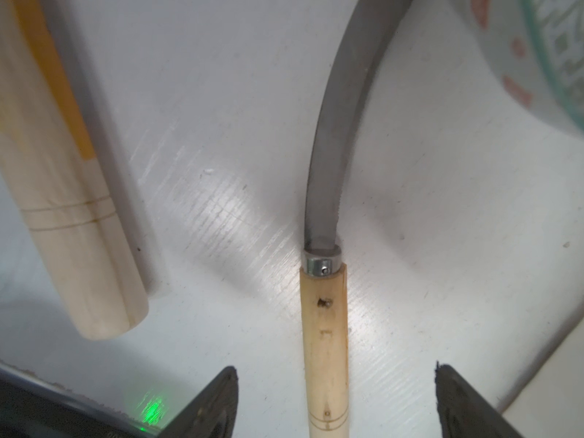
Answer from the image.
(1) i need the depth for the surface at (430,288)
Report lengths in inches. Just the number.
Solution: 4.8
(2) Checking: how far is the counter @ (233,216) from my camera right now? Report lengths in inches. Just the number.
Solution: 4.5
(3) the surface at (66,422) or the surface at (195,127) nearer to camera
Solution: surface at (195,127)
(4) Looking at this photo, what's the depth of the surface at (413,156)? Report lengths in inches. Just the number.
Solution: 4.1
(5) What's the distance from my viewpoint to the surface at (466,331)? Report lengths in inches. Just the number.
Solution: 5.1
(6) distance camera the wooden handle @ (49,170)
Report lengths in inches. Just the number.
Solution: 3.5
